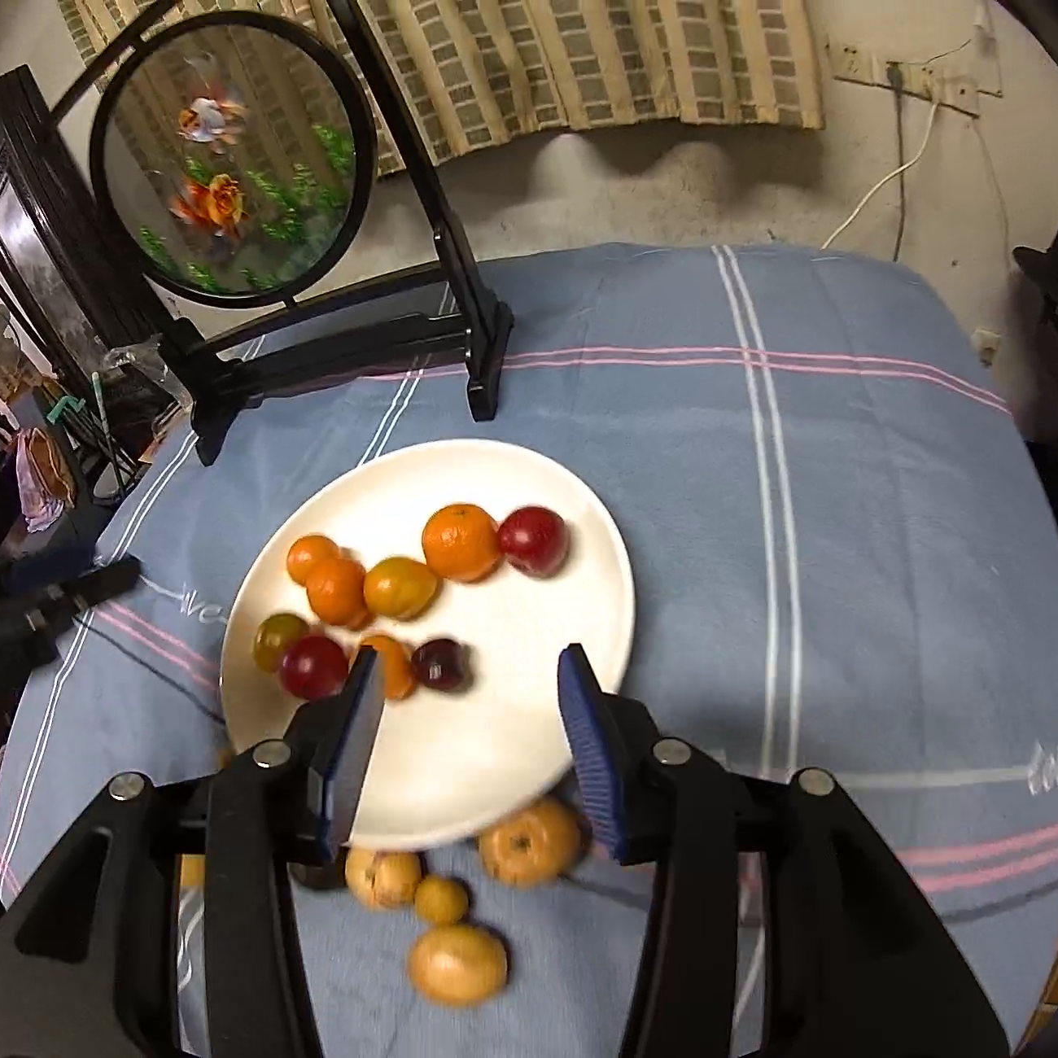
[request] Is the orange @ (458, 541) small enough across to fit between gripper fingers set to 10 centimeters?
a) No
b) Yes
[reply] b
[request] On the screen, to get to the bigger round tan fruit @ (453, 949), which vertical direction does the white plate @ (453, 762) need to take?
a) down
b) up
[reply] a
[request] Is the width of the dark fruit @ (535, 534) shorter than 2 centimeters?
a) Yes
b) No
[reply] b
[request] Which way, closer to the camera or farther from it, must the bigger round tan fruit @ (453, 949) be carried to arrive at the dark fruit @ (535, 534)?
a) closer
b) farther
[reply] b
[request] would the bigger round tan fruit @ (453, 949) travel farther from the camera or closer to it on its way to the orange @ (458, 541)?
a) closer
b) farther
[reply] b
